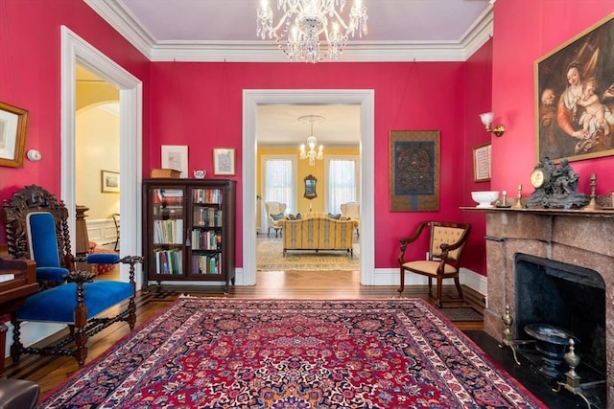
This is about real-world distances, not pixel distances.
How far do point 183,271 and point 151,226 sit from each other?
2.36 feet

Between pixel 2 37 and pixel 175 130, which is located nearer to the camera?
pixel 2 37

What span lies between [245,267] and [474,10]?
416cm

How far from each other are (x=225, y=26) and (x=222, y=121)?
3.80 feet

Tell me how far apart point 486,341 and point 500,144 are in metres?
1.74

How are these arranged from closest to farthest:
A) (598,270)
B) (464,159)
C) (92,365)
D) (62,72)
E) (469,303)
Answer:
(598,270) → (92,365) → (62,72) → (469,303) → (464,159)

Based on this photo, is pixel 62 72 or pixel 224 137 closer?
pixel 62 72

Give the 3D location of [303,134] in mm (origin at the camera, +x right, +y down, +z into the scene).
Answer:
(-99, -2070, 9234)

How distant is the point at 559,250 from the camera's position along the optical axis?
2064 mm

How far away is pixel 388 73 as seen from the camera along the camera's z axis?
4.29m

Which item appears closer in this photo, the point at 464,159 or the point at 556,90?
the point at 556,90

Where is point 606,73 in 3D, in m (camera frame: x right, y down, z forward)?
(1.74, -0.76, 1.82)

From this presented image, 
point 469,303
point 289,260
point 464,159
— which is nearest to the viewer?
point 469,303

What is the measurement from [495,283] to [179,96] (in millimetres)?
4340

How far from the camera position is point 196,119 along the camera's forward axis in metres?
4.33

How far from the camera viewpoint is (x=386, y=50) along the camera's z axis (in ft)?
13.8

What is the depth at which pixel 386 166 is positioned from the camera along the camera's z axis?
4320 millimetres

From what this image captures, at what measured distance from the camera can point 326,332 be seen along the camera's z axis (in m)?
2.65

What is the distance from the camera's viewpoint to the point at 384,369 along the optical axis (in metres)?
2.08

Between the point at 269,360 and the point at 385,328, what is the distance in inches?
43.3

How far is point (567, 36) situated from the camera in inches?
83.4

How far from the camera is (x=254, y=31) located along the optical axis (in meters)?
3.88

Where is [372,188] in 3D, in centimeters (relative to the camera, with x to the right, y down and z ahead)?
(90, -22, 430)
